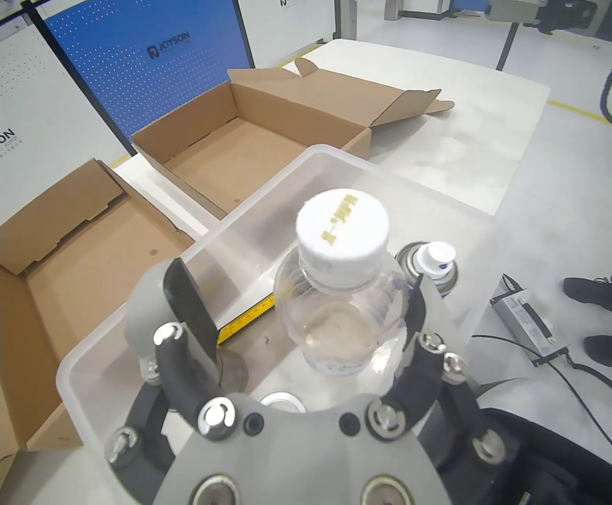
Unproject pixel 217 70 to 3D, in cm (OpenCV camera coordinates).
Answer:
(-81.3, -187.2, 213.3)

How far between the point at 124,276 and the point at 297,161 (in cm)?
27.0

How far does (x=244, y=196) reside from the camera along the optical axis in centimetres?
35.0

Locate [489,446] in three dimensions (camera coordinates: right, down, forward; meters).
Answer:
(0.055, 0.053, 0.060)

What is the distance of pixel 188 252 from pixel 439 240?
225mm

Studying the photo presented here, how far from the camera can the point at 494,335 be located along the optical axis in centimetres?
85.8

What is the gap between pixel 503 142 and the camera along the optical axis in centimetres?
35.6

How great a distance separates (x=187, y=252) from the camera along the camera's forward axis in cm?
18.2

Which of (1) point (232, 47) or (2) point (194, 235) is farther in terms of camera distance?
(1) point (232, 47)

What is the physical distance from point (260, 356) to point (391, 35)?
421.6 centimetres

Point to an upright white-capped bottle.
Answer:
[342, 230]

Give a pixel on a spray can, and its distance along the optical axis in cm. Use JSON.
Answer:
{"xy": [437, 260], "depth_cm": 13.8}

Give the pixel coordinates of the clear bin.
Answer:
(334, 155)

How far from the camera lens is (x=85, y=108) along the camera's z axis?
61.97 inches

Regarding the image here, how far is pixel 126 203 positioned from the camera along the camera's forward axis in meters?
0.369

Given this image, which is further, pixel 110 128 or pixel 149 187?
pixel 110 128

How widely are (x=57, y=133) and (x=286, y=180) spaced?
237.8 cm

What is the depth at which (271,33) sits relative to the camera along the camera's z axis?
7.528ft

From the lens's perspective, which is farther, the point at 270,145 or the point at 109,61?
the point at 109,61

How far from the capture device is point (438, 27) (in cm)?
286.2
